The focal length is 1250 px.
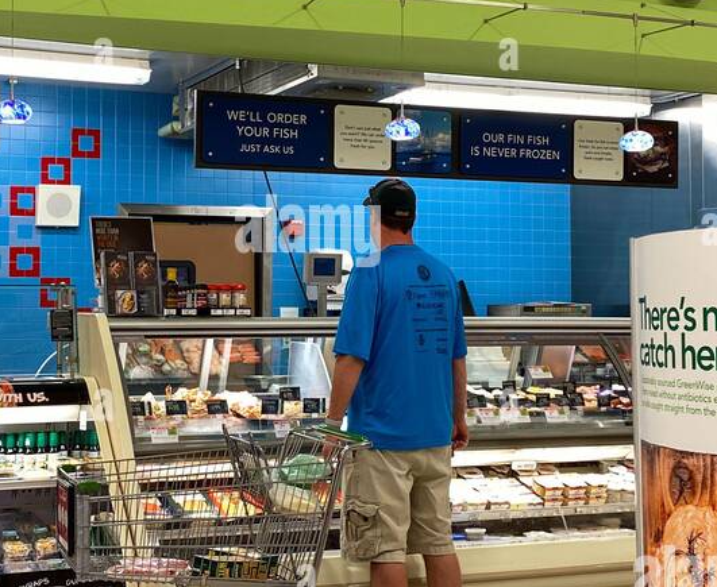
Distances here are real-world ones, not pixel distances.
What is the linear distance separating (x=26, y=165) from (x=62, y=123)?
446 millimetres

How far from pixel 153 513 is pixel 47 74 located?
346 cm

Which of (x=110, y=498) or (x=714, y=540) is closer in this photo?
(x=714, y=540)

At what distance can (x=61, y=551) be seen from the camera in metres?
4.92

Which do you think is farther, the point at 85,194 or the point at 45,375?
the point at 85,194

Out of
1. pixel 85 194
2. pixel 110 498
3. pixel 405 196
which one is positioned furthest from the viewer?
pixel 85 194

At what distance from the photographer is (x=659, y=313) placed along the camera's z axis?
2.74m

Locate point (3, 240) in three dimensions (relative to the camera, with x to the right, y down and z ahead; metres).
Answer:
(-2.84, -0.42, 9.88)

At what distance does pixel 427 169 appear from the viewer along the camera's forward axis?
664cm

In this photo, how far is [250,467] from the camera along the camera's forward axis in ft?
14.7

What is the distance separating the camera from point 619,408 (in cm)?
633

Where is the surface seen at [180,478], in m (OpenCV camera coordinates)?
(-0.65, 0.68, 4.55)

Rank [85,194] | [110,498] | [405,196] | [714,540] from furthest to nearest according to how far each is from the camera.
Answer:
[85,194], [405,196], [110,498], [714,540]

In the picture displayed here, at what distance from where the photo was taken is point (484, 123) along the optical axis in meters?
6.72

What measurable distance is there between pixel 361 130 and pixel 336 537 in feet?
7.19

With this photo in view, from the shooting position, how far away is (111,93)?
10.2 meters

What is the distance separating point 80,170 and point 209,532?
20.4ft

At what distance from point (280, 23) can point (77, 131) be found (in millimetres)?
4754

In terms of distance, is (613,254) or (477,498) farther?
(613,254)

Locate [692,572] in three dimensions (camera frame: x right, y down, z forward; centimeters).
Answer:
(68, 57, 258)

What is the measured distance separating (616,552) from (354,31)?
268cm

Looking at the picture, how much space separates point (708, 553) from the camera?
2538 millimetres

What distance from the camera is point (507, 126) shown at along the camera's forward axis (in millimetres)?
6805
